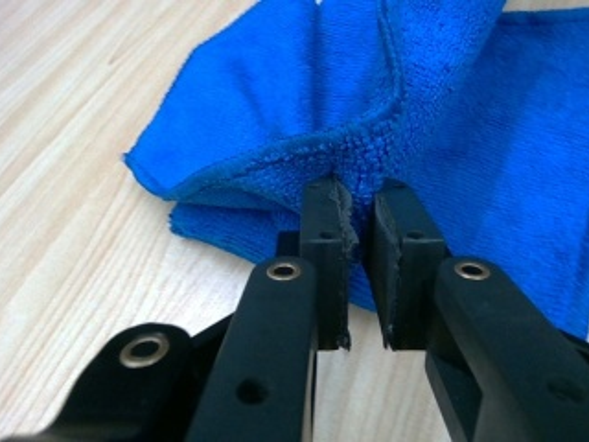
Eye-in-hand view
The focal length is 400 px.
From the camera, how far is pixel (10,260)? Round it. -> 8 in
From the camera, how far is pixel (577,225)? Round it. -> 5 in
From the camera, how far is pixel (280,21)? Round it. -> 7 in
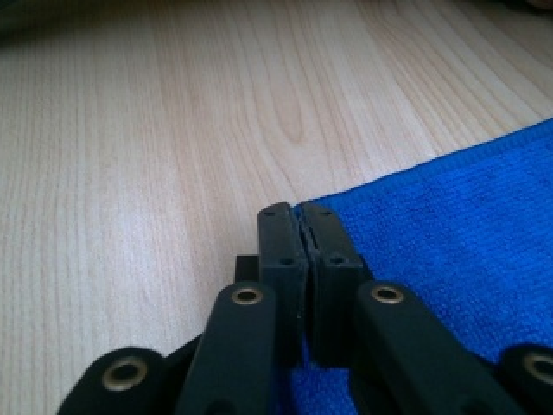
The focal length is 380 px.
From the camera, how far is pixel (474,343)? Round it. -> 3 in
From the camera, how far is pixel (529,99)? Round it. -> 6 in
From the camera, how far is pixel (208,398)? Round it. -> 2 in
